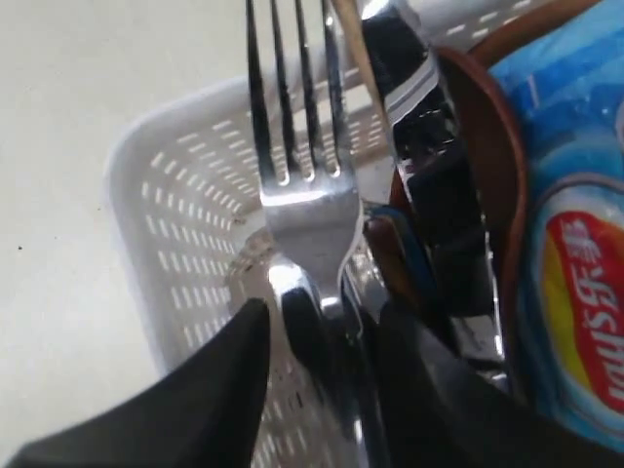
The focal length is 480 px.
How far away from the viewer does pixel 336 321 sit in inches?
4.73

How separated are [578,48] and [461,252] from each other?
4.9cm

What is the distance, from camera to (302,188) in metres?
0.112

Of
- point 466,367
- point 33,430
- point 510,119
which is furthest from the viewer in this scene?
point 33,430

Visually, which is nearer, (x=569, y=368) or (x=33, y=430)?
(x=569, y=368)

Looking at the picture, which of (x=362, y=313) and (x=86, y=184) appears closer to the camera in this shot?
(x=362, y=313)

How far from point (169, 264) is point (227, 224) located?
0.067m

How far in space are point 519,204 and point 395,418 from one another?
0.054 meters

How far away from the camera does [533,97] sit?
0.337 feet

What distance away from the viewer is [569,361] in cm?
10.3

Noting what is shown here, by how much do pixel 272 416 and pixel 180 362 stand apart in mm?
44

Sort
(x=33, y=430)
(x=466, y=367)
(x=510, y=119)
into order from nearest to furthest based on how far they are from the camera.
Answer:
(x=466, y=367)
(x=510, y=119)
(x=33, y=430)

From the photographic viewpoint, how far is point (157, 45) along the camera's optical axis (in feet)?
0.690

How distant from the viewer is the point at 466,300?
0.120 m

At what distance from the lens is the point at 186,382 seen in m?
0.077

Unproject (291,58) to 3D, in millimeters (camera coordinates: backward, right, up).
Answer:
(-121, -5, 39)

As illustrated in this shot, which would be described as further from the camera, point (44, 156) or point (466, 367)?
point (44, 156)

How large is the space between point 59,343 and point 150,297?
0.114 m

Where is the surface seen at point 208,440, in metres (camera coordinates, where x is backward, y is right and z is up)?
(-0.059, -0.013, -0.027)

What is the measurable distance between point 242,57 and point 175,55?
2.9 centimetres

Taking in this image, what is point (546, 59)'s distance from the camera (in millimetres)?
100

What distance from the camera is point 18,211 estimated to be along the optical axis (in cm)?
20.4

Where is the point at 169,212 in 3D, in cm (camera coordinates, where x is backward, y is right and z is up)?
(-13.4, -3.9, 0.1)
